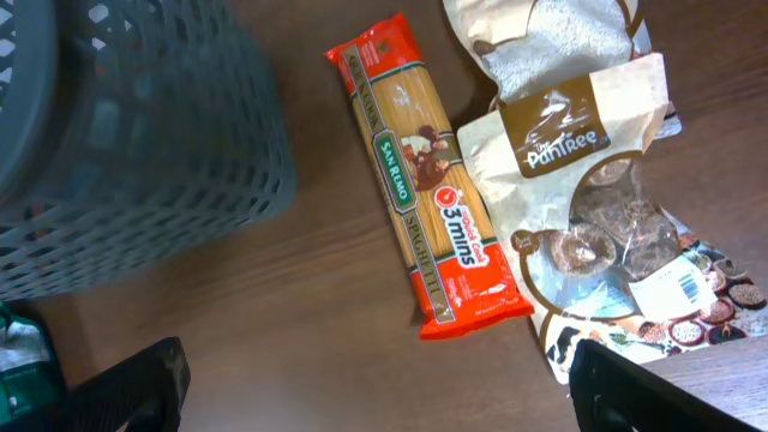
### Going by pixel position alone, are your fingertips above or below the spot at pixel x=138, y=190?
below

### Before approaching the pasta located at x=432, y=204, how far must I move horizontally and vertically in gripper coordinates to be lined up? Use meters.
0.044 meters to the right, 0.063 meters down

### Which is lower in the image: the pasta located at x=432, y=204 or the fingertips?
the fingertips

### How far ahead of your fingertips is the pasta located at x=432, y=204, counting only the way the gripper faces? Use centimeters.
24.5 centimeters

